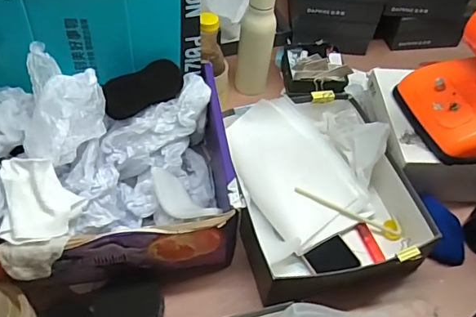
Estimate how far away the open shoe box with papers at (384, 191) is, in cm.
76.3
